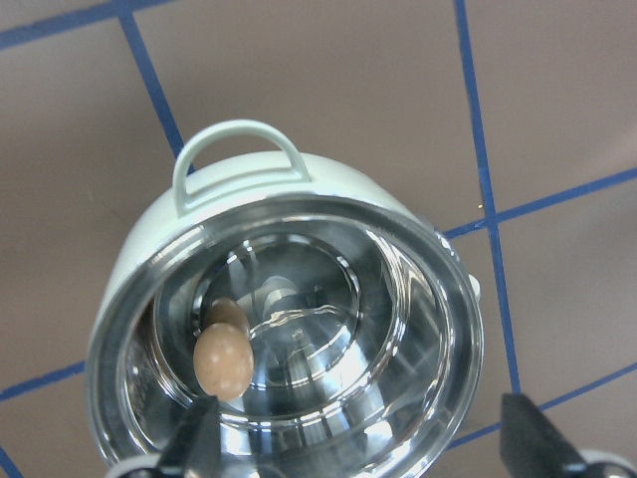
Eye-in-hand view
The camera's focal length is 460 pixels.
1. Does the small tan-brown oval egg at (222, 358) have to move left or right to be centred horizontally in the picture?
Right
2. in this photo, which way does the small tan-brown oval egg have to slide to end up at the pot at (354, 294): right or left?
Right
3. Is the small tan-brown oval egg too wide to fit in a gripper that opens to 20 millimetres? Answer yes or no.
Yes
